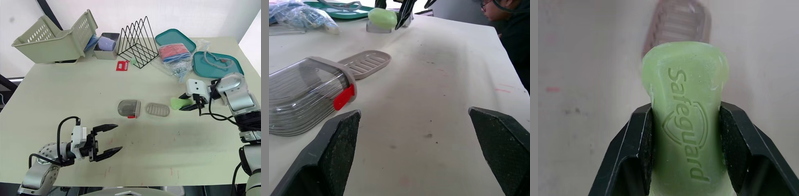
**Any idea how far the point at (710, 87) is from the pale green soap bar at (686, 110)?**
17 mm.

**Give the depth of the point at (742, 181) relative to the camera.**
62 mm.

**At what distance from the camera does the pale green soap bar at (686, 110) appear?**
80 mm.

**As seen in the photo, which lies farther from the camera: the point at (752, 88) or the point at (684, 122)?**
The point at (752, 88).

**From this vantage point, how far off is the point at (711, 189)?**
77 mm.

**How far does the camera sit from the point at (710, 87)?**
82 mm.

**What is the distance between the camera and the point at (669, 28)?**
170 mm.

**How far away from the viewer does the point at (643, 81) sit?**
92 mm.

